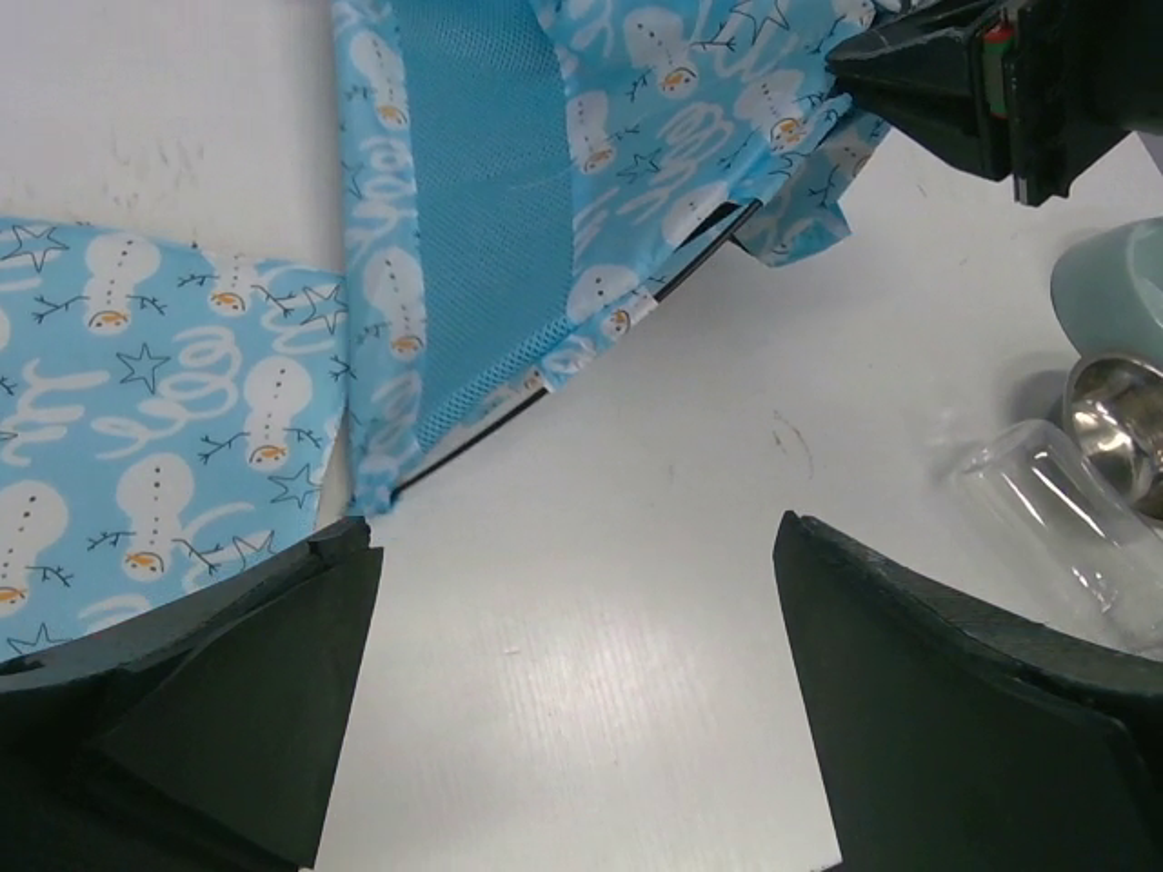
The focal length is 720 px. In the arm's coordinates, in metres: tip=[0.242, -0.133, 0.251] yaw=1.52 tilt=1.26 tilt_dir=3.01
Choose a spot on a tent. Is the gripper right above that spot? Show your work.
Tent: pixel (491, 200)
Where the gripper would land: (470, 643)
Offset right in the image ≈ -0.007 m, ignoring height (the point only appears right of the landing spot because of the viewpoint)
Offset up in the image ≈ 0.234 m
Image right, in the arm's axes = (cos(yaw), sin(yaw)) = (cos(1.52), sin(1.52)) = (0.051, 0.999)
Image up, in the arm's axes = (-sin(yaw), cos(yaw)) = (-0.999, 0.051)
Move = offset right × image right + offset up × image up = -0.007 × (0.051, 0.999) + 0.234 × (-0.999, 0.051) = (-0.234, 0.005) m
New position = tip + move = (0.242, -0.133) + (-0.234, 0.005) = (0.008, -0.128) m
Length of the move = √((-0.234)² + 0.005²) = 0.234 m
Lined up (within 0.02 m)? 0.234 ≥ 0.02, so no
